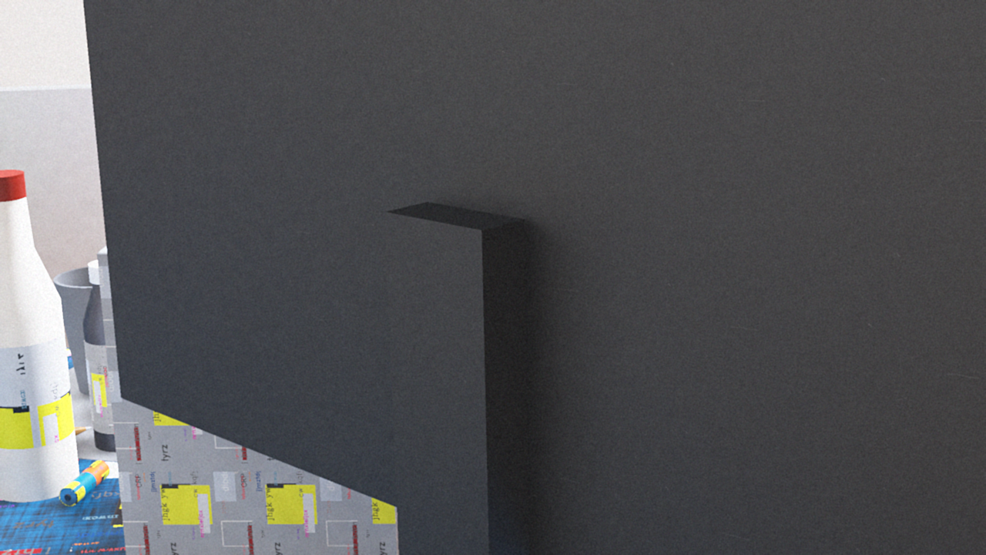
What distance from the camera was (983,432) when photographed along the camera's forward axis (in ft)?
1.418

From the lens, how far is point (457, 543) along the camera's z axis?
0.576m

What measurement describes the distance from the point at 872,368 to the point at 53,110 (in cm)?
324.1

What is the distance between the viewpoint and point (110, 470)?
1025mm

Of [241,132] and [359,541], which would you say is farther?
[359,541]

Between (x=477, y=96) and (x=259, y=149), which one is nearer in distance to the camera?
(x=477, y=96)

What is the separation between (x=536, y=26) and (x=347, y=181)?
136 mm

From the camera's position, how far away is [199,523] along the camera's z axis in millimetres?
862

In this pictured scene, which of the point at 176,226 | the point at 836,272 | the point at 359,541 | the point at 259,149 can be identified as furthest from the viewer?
the point at 359,541

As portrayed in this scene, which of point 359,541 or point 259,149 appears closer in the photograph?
point 259,149

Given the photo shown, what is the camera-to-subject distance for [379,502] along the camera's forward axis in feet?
2.802

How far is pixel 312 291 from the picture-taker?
2.138ft

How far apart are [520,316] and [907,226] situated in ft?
0.565

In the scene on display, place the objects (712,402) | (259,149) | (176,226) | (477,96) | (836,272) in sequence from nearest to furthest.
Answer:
(836,272) → (712,402) → (477,96) → (259,149) → (176,226)

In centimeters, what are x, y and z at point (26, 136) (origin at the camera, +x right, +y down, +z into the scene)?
(-116.8, -35.4, 342.9)

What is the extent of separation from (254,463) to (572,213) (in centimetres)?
39.3

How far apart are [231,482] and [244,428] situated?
152mm

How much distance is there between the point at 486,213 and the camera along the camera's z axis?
55.7 centimetres

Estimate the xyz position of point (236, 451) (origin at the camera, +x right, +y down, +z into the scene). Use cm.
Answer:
(-15.9, 10.8, 84.9)

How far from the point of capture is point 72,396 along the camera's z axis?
3.881ft

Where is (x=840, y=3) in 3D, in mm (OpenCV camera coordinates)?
(110, -87, 436)

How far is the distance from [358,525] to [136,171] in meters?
0.268

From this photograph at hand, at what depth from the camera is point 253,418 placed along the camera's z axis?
707mm
